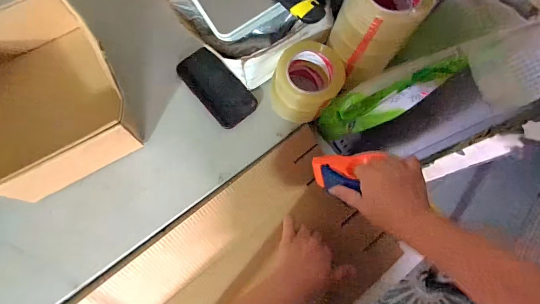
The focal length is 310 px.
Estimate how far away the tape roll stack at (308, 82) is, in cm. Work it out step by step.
Endpoints: (307, 40), (307, 123)
Actual size ~ 14.7 cm
Size in the image = 123 - 40 = 83 px
Depth = focal length * actual size / size in the image = 310 * 14.7 / 83 = 54.9 cm
